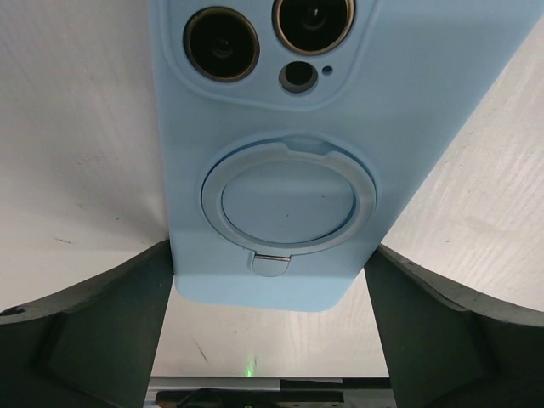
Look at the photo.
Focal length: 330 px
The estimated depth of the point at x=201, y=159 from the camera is 9.4 centimeters.
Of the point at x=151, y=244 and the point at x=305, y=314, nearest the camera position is the point at x=151, y=244.
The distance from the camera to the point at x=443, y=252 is 15.0 centimeters.
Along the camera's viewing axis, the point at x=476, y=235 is 13.9 centimeters out.
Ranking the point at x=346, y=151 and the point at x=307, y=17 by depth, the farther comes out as the point at x=346, y=151.
